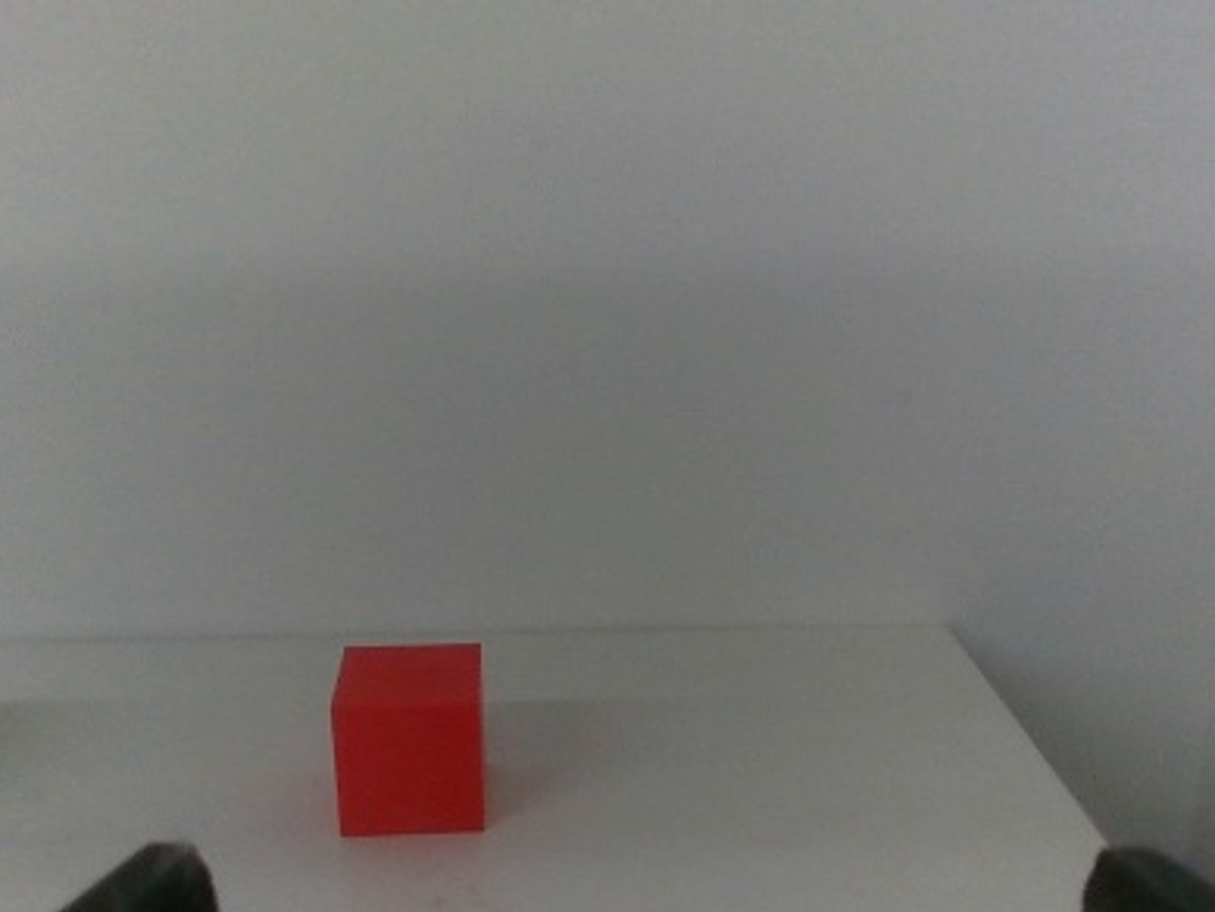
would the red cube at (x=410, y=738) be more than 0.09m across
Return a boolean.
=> false
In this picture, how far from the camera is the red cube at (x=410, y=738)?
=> 0.484m
